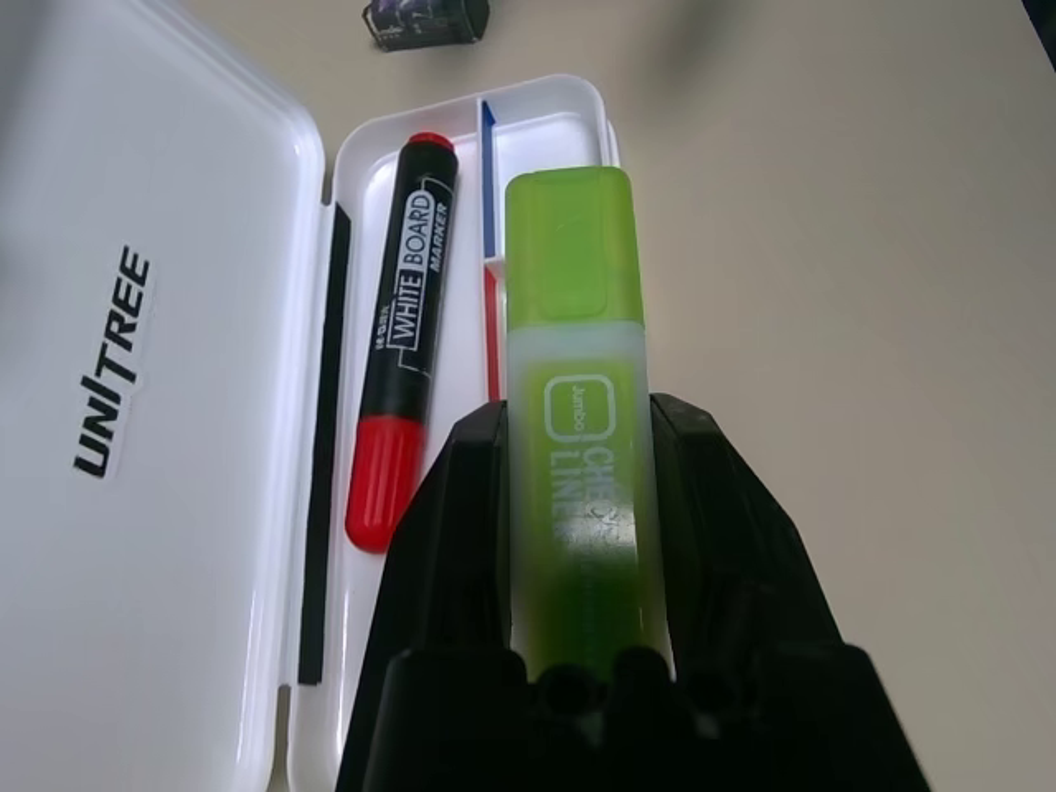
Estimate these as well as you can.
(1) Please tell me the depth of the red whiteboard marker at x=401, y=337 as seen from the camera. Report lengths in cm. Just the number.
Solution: 17.2
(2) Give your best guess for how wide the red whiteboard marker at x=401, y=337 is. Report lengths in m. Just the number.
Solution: 0.017
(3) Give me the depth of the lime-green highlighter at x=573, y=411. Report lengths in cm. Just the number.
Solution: 10.6
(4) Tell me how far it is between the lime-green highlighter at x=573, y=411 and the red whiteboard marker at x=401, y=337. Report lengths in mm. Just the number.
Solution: 79
